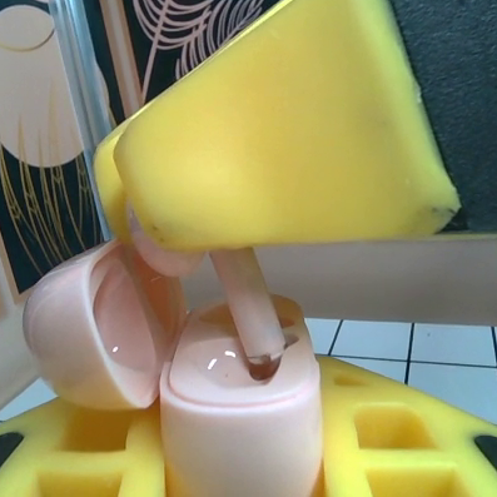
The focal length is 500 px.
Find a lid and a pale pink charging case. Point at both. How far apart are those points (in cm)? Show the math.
Lid: pixel (89, 328), depth ≈ 6.0 cm
Pale pink charging case: pixel (237, 397), depth ≈ 5.7 cm
Difference in the image plane ≈ 1.9 cm
Depth difference = 6.0 − 5.7 = 0.3 cm
Distance = √(difference in the image plane² + depth difference²) = √(1.9² + 0.3²) = 1.9 cm
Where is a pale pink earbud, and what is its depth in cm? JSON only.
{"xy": [251, 316], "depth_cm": 6.7}
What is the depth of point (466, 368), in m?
0.577
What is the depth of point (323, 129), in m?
0.056
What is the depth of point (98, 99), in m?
0.858
